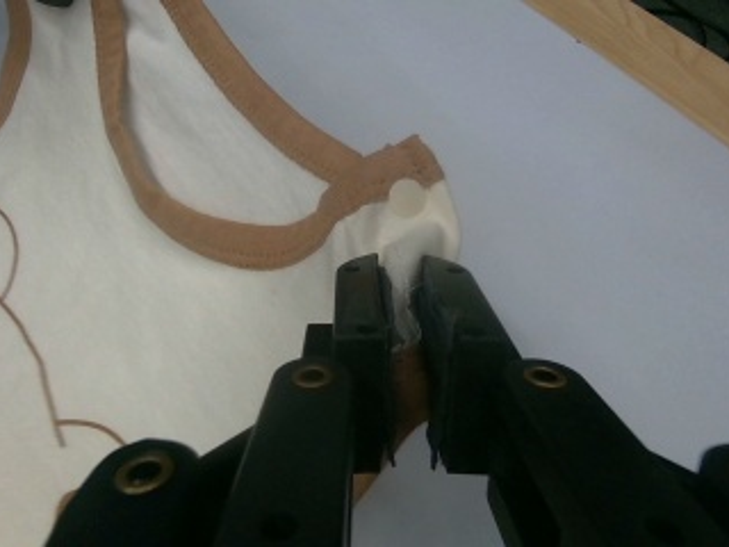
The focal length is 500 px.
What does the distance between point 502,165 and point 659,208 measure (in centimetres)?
7.8

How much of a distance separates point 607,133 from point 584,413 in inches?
9.53

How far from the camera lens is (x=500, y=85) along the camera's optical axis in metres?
0.28

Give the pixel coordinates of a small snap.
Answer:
[404,197]

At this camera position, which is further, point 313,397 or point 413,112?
point 413,112

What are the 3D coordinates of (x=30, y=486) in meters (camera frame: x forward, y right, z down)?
(0.127, -0.088, 0.056)

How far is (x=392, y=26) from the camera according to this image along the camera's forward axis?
0.960 feet

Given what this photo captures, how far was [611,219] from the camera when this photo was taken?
0.24m

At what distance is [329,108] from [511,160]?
0.10 meters

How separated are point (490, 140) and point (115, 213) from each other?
0.590 feet

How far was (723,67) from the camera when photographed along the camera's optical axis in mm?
333

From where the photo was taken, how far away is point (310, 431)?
0.06m

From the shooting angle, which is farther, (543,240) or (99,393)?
(543,240)

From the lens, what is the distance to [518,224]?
0.758ft

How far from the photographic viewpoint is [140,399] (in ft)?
0.48

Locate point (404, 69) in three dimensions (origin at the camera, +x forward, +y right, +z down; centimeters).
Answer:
(27.5, 2.2, -11.3)

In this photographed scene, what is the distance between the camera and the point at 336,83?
266 millimetres

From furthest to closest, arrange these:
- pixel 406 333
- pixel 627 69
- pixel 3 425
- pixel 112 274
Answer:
pixel 627 69, pixel 112 274, pixel 3 425, pixel 406 333
